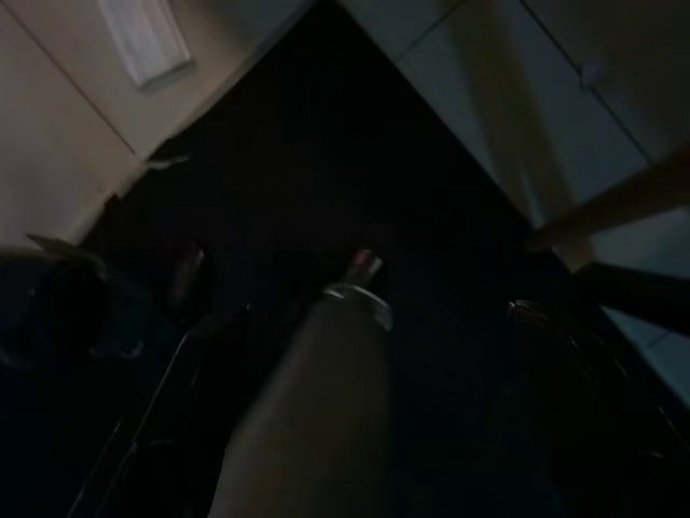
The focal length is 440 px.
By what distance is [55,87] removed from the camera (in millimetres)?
616

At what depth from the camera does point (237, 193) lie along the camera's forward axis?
60.9 cm

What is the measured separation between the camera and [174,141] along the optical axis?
61.0 cm

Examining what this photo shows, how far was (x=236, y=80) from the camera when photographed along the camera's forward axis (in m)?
0.598

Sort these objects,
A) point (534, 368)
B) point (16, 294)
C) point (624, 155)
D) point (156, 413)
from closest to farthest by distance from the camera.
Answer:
1. point (156, 413)
2. point (534, 368)
3. point (16, 294)
4. point (624, 155)

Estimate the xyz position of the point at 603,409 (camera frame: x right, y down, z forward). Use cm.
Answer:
(4.2, 2.6, 7.2)

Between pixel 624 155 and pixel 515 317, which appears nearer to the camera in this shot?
pixel 515 317

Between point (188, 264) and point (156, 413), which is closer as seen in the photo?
point (156, 413)

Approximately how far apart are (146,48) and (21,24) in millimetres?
187

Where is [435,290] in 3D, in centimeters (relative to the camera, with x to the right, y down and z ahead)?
(12.2, 5.2, 60.0)

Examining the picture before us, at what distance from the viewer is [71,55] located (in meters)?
0.610

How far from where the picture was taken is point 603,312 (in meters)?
0.601

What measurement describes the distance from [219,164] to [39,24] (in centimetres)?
32.0

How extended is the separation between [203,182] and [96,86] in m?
0.201

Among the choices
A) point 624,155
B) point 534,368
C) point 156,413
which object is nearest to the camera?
point 156,413

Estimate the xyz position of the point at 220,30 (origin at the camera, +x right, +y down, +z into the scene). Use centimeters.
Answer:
(-17.0, -30.2, 59.3)

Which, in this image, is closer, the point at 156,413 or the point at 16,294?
the point at 156,413

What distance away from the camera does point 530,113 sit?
58.6cm

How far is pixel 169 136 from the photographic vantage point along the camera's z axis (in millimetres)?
609

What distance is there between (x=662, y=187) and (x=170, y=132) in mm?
568

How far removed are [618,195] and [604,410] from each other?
1.149 feet

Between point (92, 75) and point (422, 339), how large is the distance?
1.929 feet

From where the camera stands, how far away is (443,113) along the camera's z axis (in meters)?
0.594
